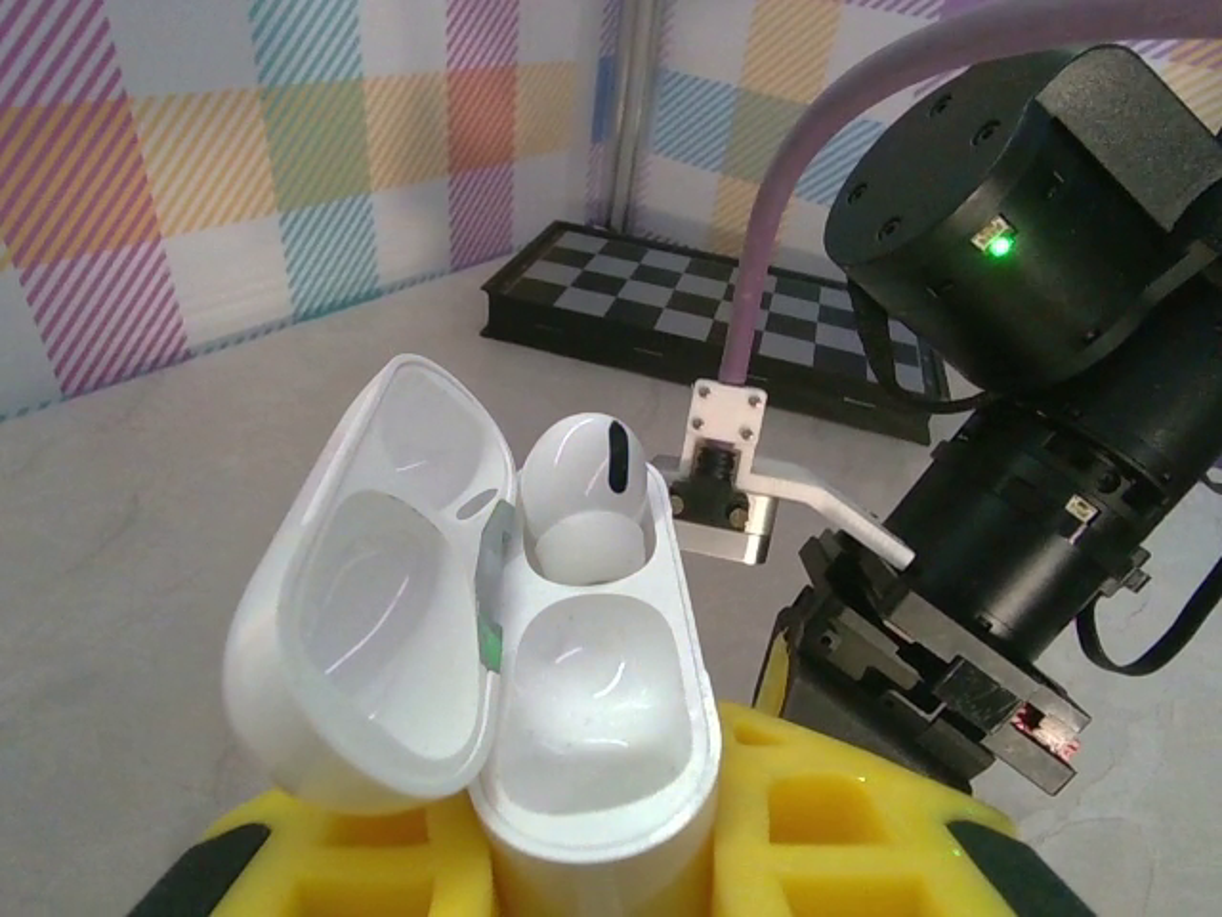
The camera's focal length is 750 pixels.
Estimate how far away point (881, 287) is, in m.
0.181
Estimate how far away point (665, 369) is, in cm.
57.4
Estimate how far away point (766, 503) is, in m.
0.213
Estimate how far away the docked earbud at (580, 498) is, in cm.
8.9
